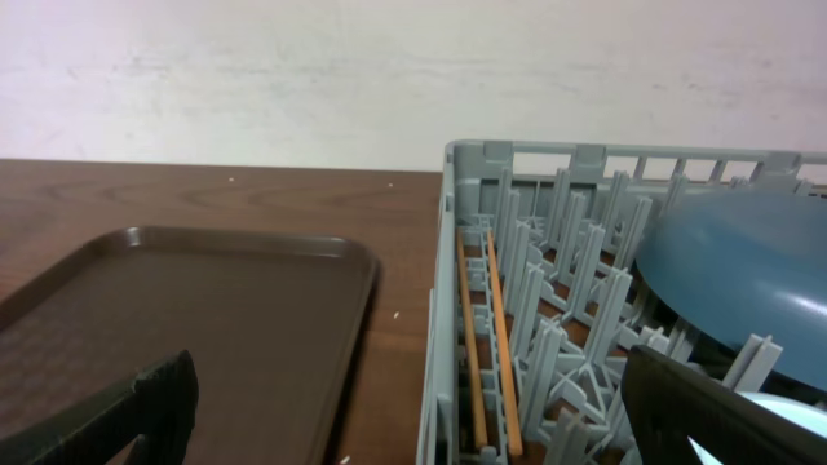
Along where the gripper points, the separation between its tips and the chopstick at (481, 434) is 9.7 cm.
Depth aside, aligning with the chopstick at (481, 434) needs a move of 4.0 cm to the right and 13.4 cm down.
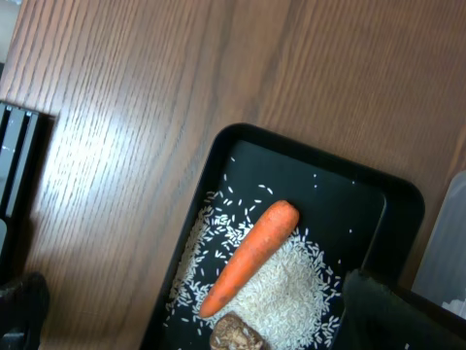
Along where the gripper points, the separation between its tips and the carrot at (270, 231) is 15.7 cm.
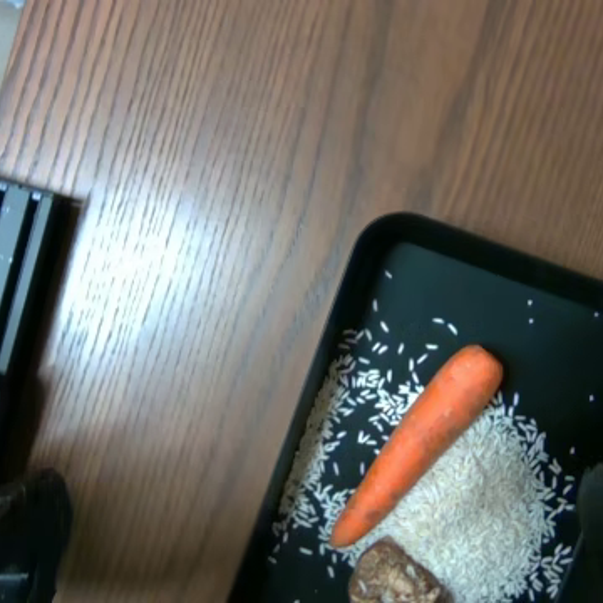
Along where the gripper points, the separation between its tips and the carrot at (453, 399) is 15.7 cm.
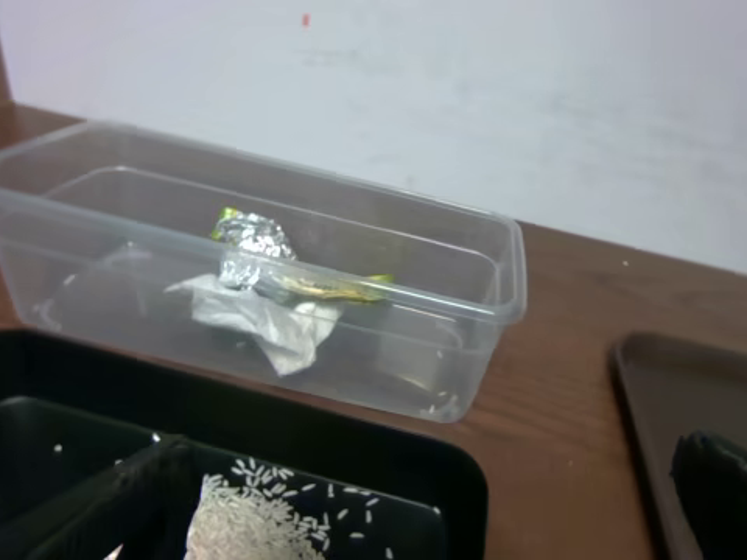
Along where the gripper points, the separation between its tips and the black tray at (39, 394) is 14.5 cm.
